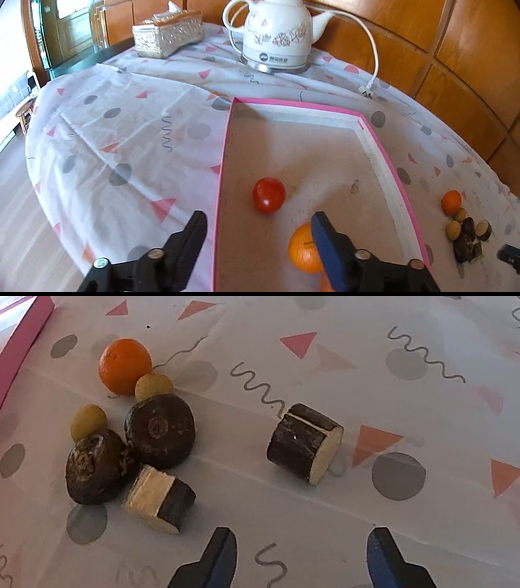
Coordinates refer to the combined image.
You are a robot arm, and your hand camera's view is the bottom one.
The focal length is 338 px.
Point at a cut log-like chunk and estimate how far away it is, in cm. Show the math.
Location: (305, 449)
Endpoints: (288, 471), (320, 413)
Apparent size = √((320 − 288)² + (471 − 413)²) = 66 px
Real size ≈ 3.3 cm
Depth = focal length × real size ÷ apparent size = 338 × 3.3 ÷ 66 = 16.9 cm
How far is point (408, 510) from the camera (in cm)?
17.1
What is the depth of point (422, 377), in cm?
21.6
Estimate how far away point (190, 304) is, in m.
0.267
